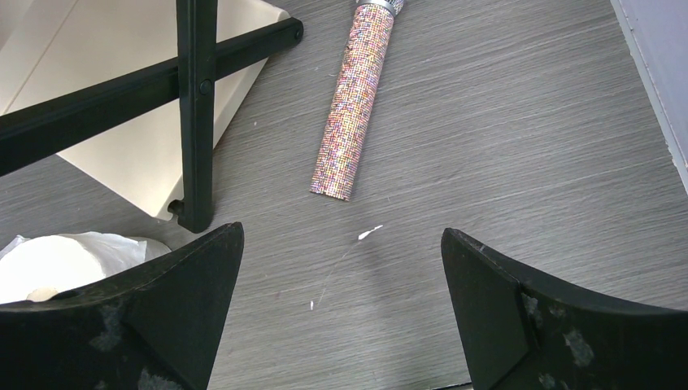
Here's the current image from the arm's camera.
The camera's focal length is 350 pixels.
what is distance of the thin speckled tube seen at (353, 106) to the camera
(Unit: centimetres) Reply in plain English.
32.3 centimeters, roughly.
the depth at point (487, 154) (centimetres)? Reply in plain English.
I'd say 33.4 centimeters.
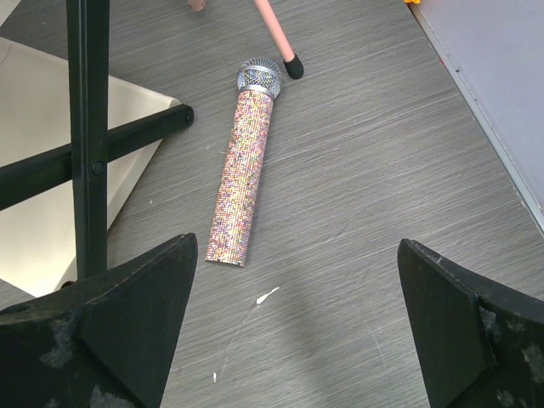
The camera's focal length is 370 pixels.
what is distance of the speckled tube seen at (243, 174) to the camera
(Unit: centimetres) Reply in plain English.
37.2 centimeters, roughly.
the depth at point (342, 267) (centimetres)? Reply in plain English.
I'd say 36.6 centimeters.
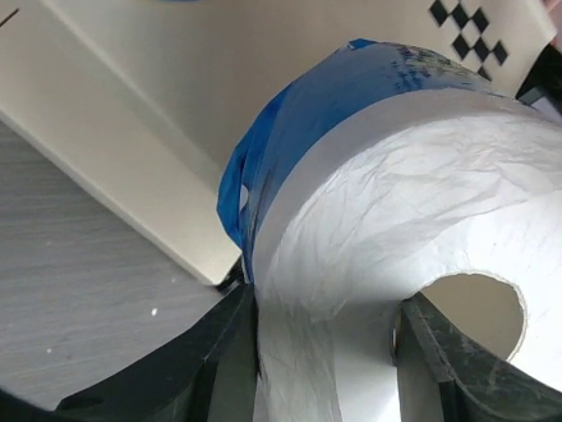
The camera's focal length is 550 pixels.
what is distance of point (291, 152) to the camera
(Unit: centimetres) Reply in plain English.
13.8 centimeters, roughly.
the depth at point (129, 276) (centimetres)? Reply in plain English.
I'd say 44.9 centimeters.
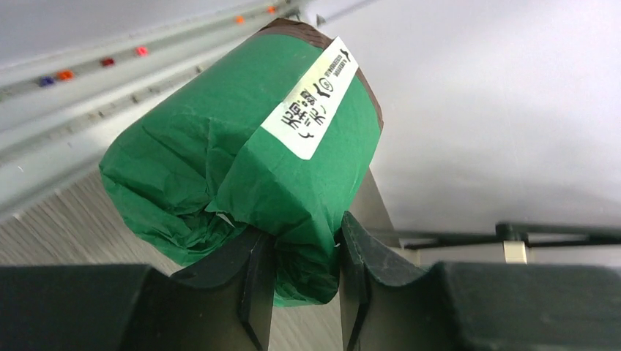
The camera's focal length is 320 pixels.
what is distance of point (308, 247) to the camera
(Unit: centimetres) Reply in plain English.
11.3 centimeters, roughly.
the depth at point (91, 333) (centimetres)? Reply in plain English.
I'd say 3.0 centimeters.
